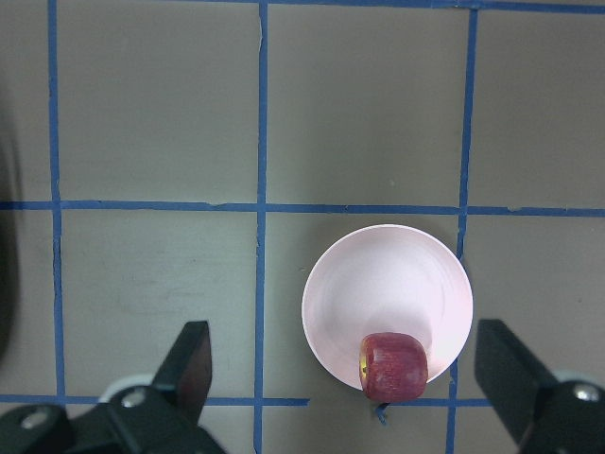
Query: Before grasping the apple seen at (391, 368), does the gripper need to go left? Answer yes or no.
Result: no
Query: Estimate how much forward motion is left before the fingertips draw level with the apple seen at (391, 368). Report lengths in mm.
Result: 274mm
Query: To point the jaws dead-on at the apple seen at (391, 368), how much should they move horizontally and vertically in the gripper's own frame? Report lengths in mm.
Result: 67mm to the right and 170mm down
